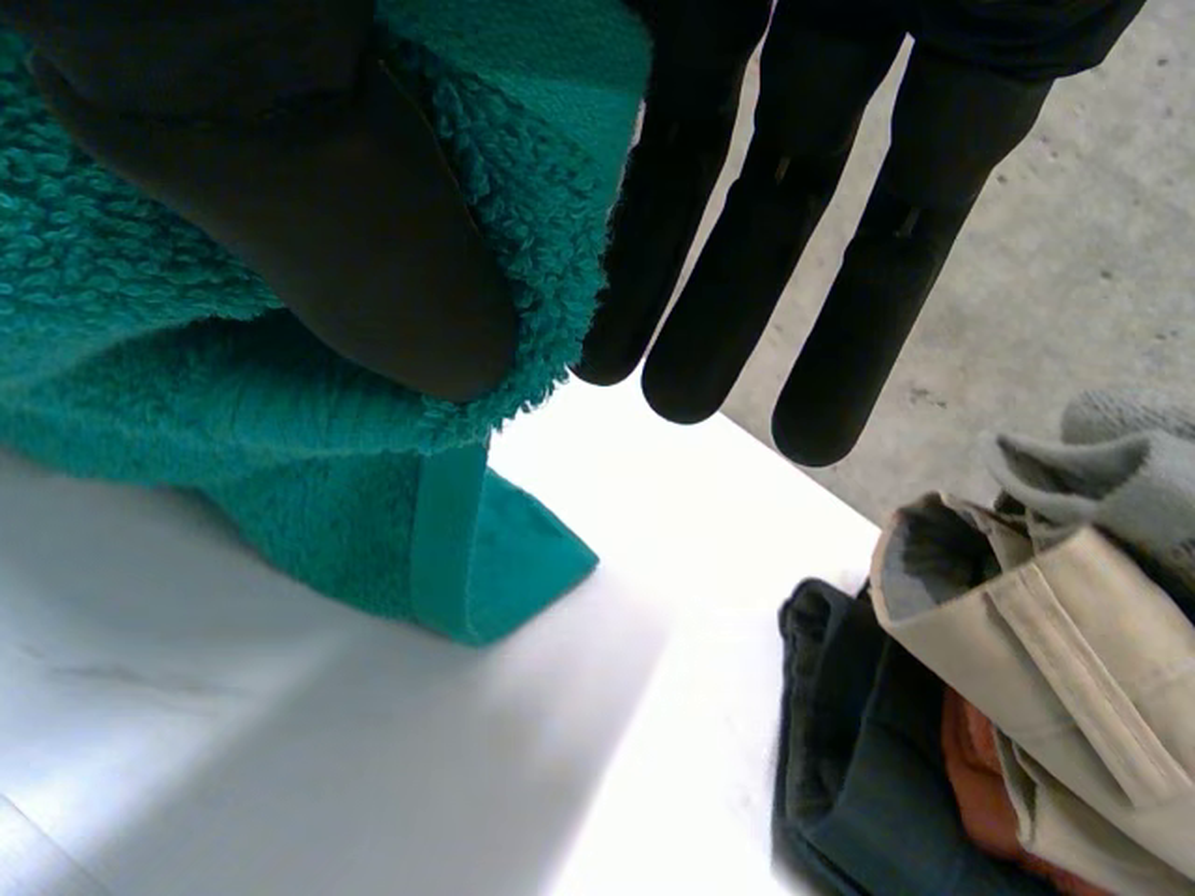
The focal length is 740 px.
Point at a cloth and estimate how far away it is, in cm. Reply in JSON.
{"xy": [1072, 652], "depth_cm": 17.6}
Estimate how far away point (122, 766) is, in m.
0.159
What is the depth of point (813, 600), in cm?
35.2
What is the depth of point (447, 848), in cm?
18.3
